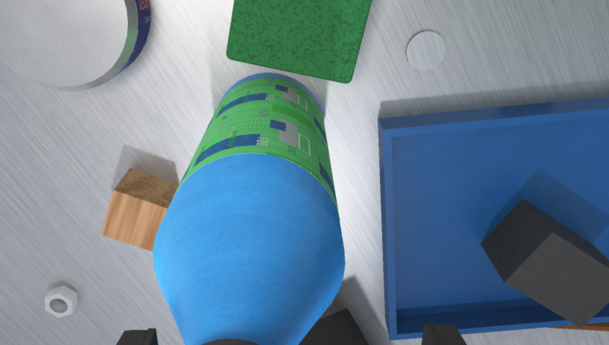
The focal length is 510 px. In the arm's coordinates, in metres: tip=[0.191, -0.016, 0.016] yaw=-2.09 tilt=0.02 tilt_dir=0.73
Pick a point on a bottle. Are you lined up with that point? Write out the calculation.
Bottle: at (253, 221)
Spot straight below the gripper: (291, 311)
Offset right in the picture ~ -0.012 m
Offset up in the picture ~ 0.019 m
Picture right, in the arm's axes = (cos(yaw), sin(yaw)) = (cos(-2.09), sin(-2.09)) = (-0.496, -0.868)
Picture up, in the arm's axes = (-sin(yaw), cos(yaw)) = (0.868, -0.496)
Move = offset right * picture right + offset up * picture up = -0.012 * (-0.496, -0.868) + 0.019 * (0.868, -0.496) = (0.022, 0.001) m
Target = tip + move = (0.191, -0.016) + (0.022, 0.001) = (0.213, -0.015) m
Length of the move = sqrt(0.022**2 + 0.001**2) = 0.022 m
Lined up (within 0.02 m)? 0.022 >= 0.02, so no
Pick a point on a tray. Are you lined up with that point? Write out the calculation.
Tray: at (475, 198)
Spot straight below the gripper: (291, 311)
Offset right in the picture ~ 0.124 m
Offset up in the picture ~ -0.059 m (as if seen from straight overhead; perspective puts the point's pixel above the landing spot)
Picture right, in the arm's axes = (cos(yaw), sin(yaw)) = (cos(-2.09), sin(-2.09)) = (-0.496, -0.868)
Picture up, in the arm's axes = (-sin(yaw), cos(yaw)) = (0.868, -0.496)
Move = offset right * picture right + offset up * picture up = 0.124 * (-0.496, -0.868) + (-0.059) * (0.868, -0.496) = (-0.113, -0.078) m
Target = tip + move = (0.191, -0.016) + (-0.113, -0.078) = (0.078, -0.094) m
Length of the move = sqrt((-0.113)**2 + (-0.078)**2) = 0.137 m
Lined up (within 0.02 m)? 0.137 >= 0.02, so no
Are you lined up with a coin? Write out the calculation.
Coin: at (425, 50)
Spot straight below the gripper: (291, 311)
Offset right in the picture ~ 0.080 m
Offset up in the picture ~ 0.041 m
Picture right, in the arm's axes = (cos(yaw), sin(yaw)) = (cos(-2.09), sin(-2.09)) = (-0.496, -0.868)
Picture up, in the arm's axes = (-sin(yaw), cos(yaw)) = (0.868, -0.496)
Move = offset right * picture right + offset up * picture up = 0.080 * (-0.496, -0.868) + 0.041 * (0.868, -0.496) = (-0.004, -0.090) m
Target = tip + move = (0.191, -0.016) + (-0.004, -0.090) = (0.187, -0.106) m
Length of the move = sqrt((-0.004)**2 + (-0.090)**2) = 0.090 m
Lined up (within 0.02 m)? 0.090 >= 0.02, so no
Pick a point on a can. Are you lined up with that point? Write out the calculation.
Can: at (72, 39)
Spot straight below the gripper: (291, 311)
Offset right in the picture ~ -0.117 m
Offset up in the picture ~ 0.053 m
Picture right, in the arm's axes = (cos(yaw), sin(yaw)) = (cos(-2.09), sin(-2.09)) = (-0.496, -0.868)
Picture up, in the arm's axes = (-sin(yaw), cos(yaw)) = (0.868, -0.496)
Move = offset right * picture right + offset up * picture up = -0.117 * (-0.496, -0.868) + 0.053 * (0.868, -0.496) = (0.104, 0.075) m
Target = tip + move = (0.191, -0.016) + (0.104, 0.075) = (0.295, 0.059) m
Length of the move = sqrt(0.104**2 + 0.075**2) = 0.128 m
Lined up (within 0.02 m)? 0.128 >= 0.02, so no
